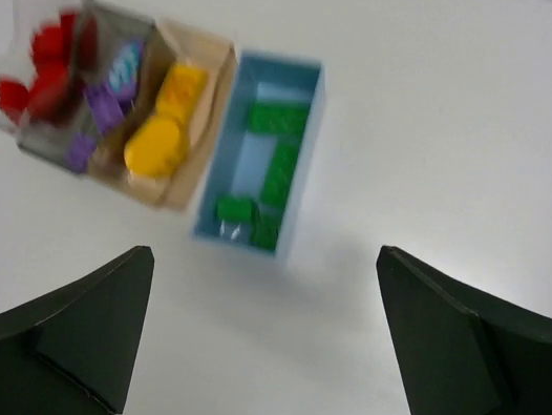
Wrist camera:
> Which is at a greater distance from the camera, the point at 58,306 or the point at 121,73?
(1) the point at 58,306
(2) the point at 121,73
(2)
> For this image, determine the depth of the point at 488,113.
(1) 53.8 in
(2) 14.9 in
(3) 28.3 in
(2)
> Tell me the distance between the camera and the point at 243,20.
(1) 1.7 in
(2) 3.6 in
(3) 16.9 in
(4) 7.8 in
(3)
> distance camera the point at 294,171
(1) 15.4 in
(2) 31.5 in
(1)
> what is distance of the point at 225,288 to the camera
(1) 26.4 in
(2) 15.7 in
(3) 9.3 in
(2)
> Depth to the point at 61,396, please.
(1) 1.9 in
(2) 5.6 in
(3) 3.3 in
(3)
